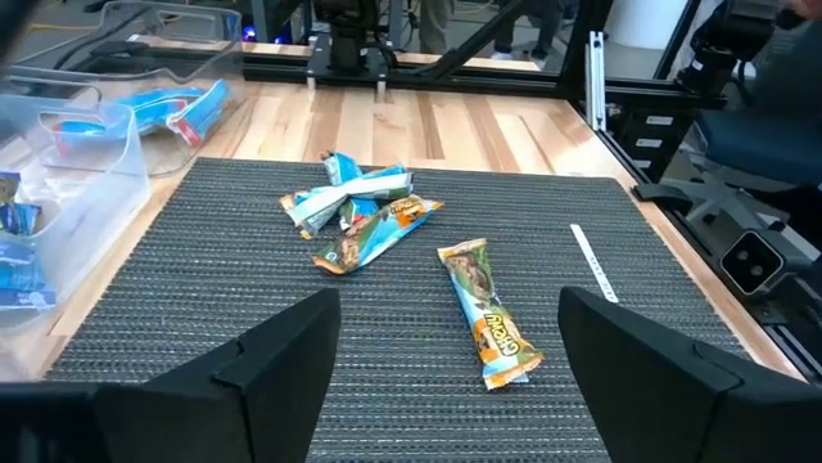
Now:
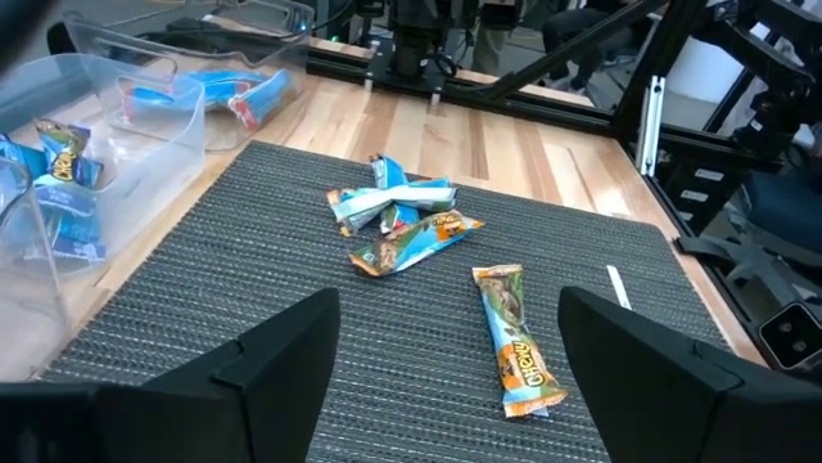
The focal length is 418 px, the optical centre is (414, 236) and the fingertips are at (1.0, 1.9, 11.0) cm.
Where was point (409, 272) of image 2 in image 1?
[374, 264]
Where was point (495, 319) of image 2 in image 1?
[465, 296]
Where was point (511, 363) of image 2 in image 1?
[486, 336]
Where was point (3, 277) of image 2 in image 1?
out of view
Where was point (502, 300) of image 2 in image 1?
[470, 276]
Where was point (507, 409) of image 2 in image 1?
[488, 382]
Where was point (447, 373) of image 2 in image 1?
[425, 357]
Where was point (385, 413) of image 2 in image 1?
[369, 408]
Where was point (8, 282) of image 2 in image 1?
out of view
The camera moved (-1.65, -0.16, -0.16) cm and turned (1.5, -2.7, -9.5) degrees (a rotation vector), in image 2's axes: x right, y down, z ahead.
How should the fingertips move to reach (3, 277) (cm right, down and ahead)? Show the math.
In image 1: out of view, so can't triangulate
Depth by eye ≈ 22.6 cm
Right of the camera ≈ -22.5 cm
Down from the camera ≈ 2.2 cm
From the fingertips = (right, down, depth) − fingertips = (-22.5, 2.2, 22.6) − (1.0, 1.9, 11.0) = (-23.5, 0.3, 11.6) cm
Is that point where the fingertips would close? no
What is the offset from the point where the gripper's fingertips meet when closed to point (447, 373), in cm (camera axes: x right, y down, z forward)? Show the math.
In image 1: (425, 357)
Lens distortion: small
With the camera's turn undone = (425, 357) rotated by (-1.5, 2.7, 9.5) degrees = (424, 371)
Shift in x = 424 − 447 = -23 px
Pixels from centre = 424 − 414 = 10 px
Depth = (focal length × move right − pixels from centre × move ahead) / shift = (418 × (-1.65) − 10 × (-0.16)) / (-23) = (-689.7 − (-1.6)) / (-23) = -688.1 / (-23) = 29.9 cm
Right of the camera = (x − centre x) × depth / focal length = (447 − 414) × 29.9 / 418 = 2.4 cm
Down from the camera = (y − centre y) × depth / focal length = (373 − 236) × 29.9 / 418 = 9.8 cm
From the fingertips = (right, down, depth) − fingertips = (2.4, 9.8, 29.9) − (1.0, 1.9, 11.0) = (1.4, 7.9, 18.9) cm
Is that point where the fingertips would close? no
